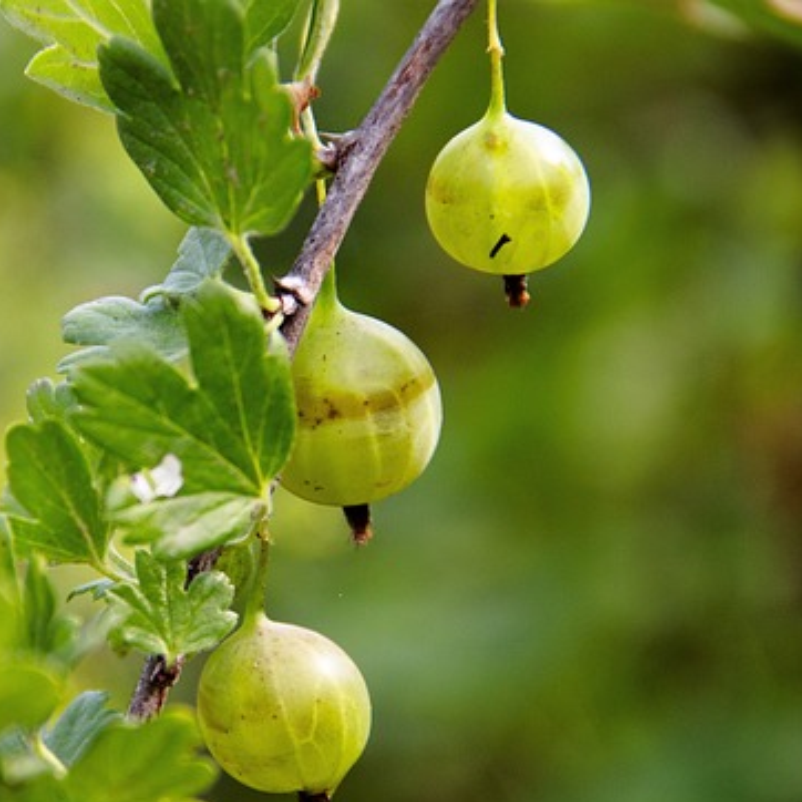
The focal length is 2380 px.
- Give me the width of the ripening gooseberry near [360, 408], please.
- My estimate is 1.2 cm.
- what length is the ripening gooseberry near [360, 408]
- around 2.0 cm
